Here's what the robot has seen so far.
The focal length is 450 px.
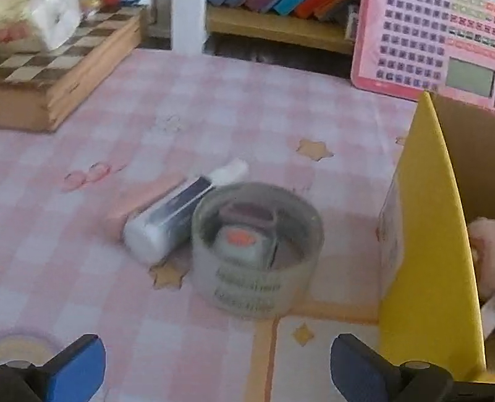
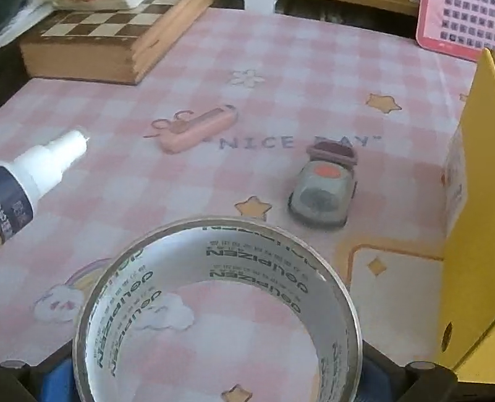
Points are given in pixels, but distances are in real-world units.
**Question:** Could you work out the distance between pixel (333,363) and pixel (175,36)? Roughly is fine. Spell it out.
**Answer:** Forty-eight centimetres

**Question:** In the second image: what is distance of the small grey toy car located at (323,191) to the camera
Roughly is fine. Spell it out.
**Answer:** Thirty centimetres

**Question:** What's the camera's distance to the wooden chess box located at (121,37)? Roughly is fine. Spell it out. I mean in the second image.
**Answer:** Forty-four centimetres

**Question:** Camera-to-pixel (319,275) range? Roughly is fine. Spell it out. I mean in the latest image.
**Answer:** Thirteen centimetres

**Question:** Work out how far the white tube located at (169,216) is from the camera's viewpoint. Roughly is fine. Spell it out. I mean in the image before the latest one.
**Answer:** Thirty centimetres

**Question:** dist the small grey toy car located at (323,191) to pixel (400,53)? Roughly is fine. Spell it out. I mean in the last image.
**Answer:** Thirty-two centimetres

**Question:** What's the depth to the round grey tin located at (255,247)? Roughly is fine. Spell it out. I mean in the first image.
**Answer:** Twenty-eight centimetres

